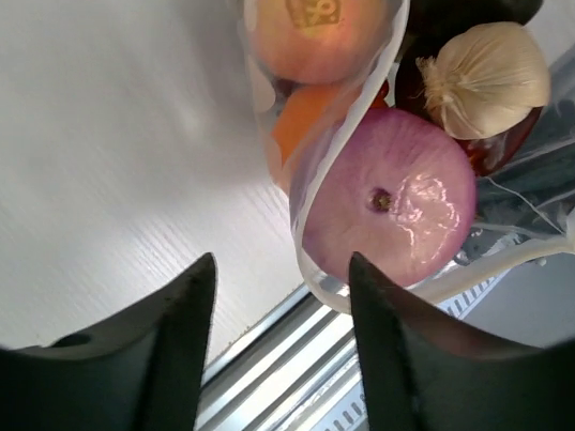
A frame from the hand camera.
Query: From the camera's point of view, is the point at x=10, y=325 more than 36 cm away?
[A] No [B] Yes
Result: A
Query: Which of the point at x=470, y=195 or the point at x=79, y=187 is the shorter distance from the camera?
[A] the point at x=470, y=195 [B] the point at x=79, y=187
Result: A
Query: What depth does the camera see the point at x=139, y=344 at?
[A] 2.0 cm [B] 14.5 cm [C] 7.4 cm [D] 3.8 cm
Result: C
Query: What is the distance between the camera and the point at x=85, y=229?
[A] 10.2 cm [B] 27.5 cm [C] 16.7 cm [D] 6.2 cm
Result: B
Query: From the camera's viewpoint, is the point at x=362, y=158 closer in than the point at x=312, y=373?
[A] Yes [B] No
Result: A
